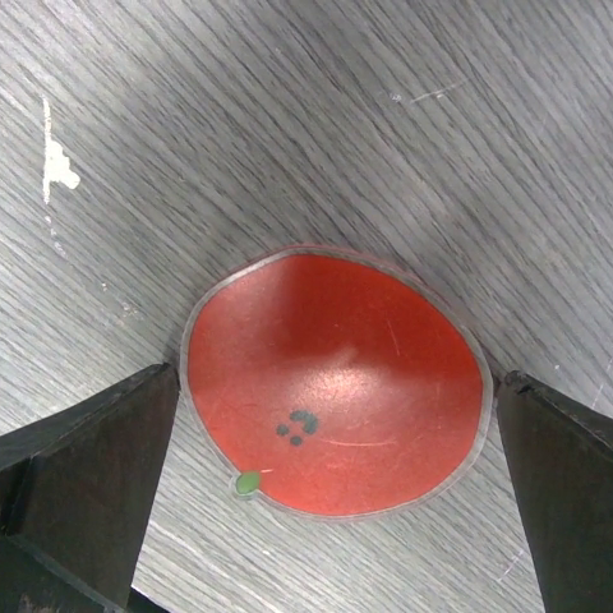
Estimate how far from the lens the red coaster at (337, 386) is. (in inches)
5.8 in.
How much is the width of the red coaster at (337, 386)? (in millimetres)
75 mm.
